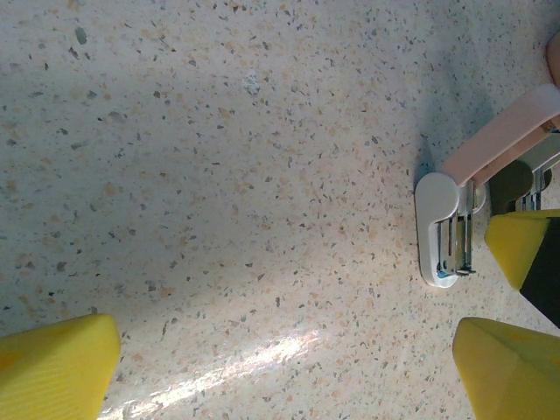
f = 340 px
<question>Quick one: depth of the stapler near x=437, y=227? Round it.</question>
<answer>~18 cm</answer>
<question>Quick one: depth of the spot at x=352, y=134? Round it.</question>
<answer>~17 cm</answer>
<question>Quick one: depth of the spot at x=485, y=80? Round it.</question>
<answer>~23 cm</answer>
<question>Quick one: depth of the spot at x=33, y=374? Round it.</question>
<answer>~6 cm</answer>
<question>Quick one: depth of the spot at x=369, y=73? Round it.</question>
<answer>~18 cm</answer>
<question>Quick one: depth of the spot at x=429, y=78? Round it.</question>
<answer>~20 cm</answer>
